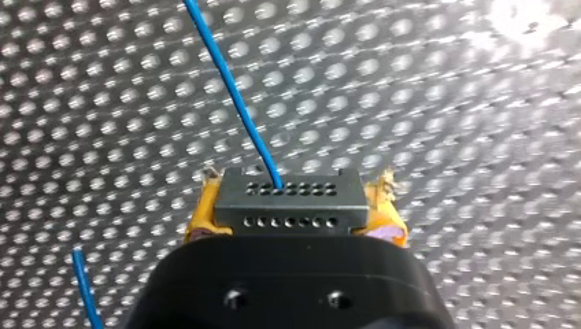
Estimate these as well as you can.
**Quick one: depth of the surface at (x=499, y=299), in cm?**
29 cm

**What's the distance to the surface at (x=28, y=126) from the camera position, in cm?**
30 cm

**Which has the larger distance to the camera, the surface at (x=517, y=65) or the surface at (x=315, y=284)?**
the surface at (x=517, y=65)

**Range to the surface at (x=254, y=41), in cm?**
26 cm

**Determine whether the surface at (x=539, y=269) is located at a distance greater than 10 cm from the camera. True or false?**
true

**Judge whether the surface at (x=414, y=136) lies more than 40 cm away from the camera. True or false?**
false

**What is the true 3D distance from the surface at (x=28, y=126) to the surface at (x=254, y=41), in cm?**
18 cm

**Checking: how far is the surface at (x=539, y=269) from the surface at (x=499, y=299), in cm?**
3 cm

